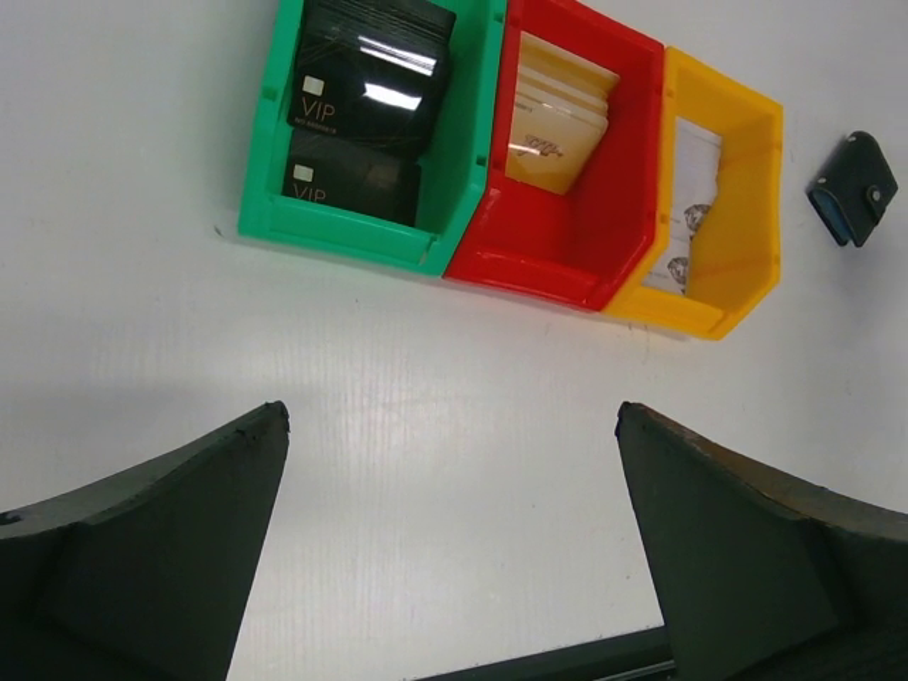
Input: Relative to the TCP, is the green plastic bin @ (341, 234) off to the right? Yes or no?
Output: No
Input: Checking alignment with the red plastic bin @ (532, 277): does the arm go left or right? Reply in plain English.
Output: Right, that's it.
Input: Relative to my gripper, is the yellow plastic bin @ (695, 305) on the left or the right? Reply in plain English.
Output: Easy: right.
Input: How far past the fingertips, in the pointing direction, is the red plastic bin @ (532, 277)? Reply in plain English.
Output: The red plastic bin @ (532, 277): 17.9 centimeters.
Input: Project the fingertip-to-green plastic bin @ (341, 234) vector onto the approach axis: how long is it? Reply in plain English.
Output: 16.2 centimeters along the approach axis.
